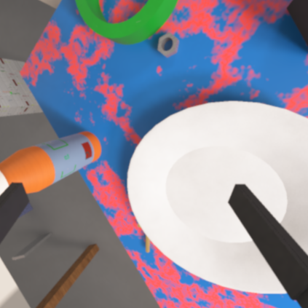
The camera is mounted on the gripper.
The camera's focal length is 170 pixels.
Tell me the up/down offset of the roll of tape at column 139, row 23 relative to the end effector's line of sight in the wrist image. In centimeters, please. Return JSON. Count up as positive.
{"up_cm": 8.3}
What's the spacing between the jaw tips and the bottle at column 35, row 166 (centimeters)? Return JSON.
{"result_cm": 10.5}
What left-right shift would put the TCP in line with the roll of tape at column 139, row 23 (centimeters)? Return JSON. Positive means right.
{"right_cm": 0.8}
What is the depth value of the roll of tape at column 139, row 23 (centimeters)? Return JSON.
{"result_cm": 13.7}
